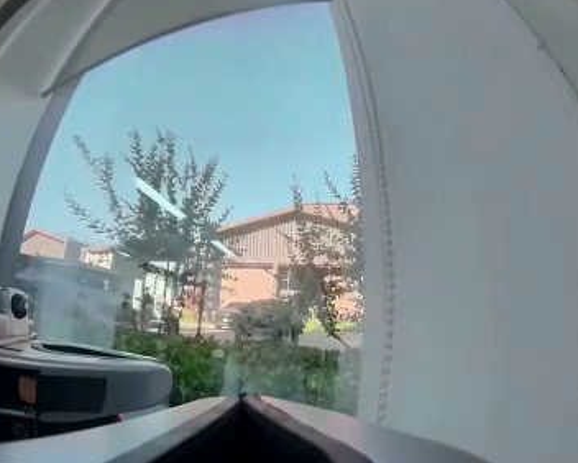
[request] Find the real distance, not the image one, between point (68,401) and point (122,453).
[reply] 7 centimeters or so.
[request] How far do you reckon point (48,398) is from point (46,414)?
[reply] I get 1 centimeter.
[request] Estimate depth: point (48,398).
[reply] 6 centimeters from the camera.
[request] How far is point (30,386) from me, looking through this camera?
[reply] Somewhere near 6 centimeters.
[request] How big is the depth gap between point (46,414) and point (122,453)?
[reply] It's 2 centimeters deeper.
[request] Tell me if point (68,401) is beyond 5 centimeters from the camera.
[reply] yes
